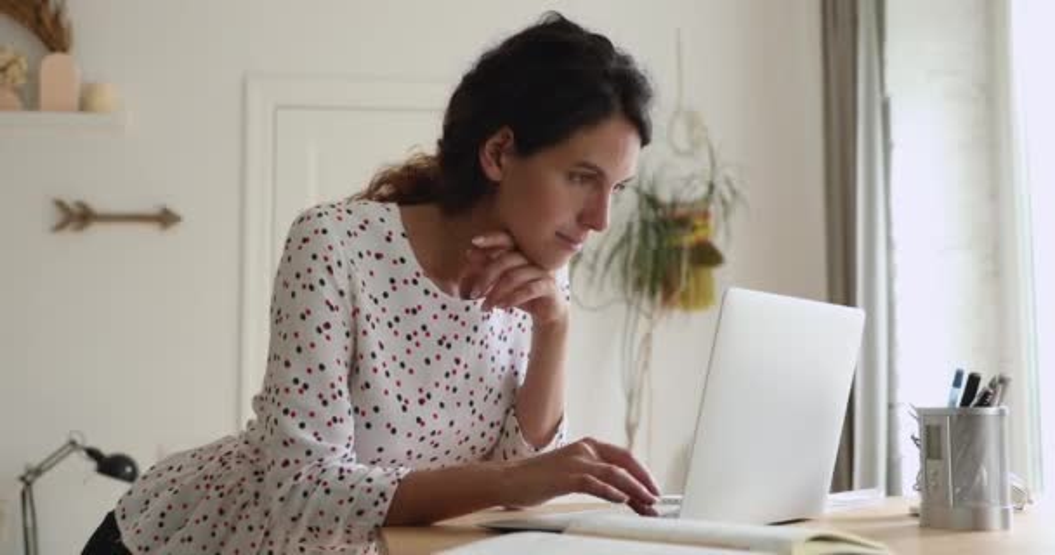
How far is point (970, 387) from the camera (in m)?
1.32
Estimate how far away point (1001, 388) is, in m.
1.34
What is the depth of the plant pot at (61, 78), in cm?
364.1
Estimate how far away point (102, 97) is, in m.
3.65
